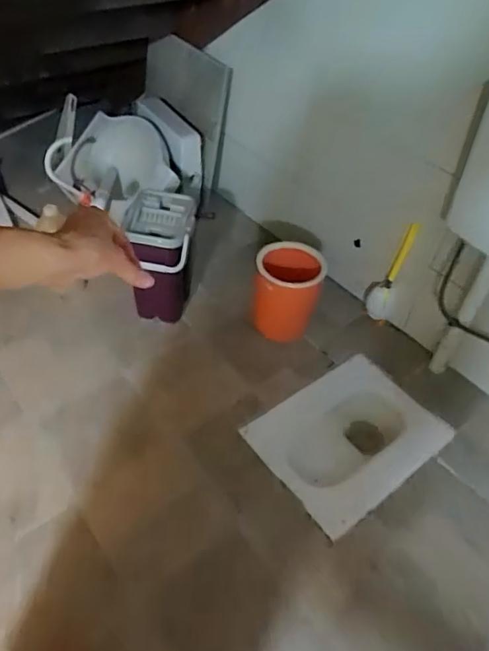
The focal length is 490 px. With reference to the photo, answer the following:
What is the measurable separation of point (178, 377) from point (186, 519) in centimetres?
44.0

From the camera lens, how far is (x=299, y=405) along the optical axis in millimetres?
1520

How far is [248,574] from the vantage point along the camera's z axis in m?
1.156

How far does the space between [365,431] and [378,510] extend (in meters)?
0.300

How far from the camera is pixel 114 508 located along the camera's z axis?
1.258 meters

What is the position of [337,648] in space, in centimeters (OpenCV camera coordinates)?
(20.2, 70.4, 107.5)

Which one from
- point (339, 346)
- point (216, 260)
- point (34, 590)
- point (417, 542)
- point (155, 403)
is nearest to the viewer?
point (34, 590)

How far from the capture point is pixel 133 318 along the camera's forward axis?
5.535 ft

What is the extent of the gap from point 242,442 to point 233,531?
0.842ft

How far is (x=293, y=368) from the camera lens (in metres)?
1.580

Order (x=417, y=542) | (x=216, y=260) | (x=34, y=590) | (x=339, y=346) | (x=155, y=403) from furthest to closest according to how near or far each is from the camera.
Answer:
1. (x=216, y=260)
2. (x=339, y=346)
3. (x=155, y=403)
4. (x=417, y=542)
5. (x=34, y=590)

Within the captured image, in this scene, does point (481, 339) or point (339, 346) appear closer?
point (481, 339)

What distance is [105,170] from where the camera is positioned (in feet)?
6.914

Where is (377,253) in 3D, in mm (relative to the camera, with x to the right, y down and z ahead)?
(488, -263, 1810)

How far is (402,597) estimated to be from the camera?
1161 millimetres

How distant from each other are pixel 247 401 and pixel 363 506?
44.2 centimetres

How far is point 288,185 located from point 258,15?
1.904 ft

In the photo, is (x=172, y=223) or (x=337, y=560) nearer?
(x=337, y=560)

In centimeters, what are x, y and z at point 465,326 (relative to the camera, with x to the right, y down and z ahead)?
(67.1, 0.3, 150.0)

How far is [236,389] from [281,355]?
0.637 feet

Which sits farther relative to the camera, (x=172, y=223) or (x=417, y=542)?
(x=172, y=223)

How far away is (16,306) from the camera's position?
1619 mm

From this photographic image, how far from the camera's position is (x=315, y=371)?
157.2cm
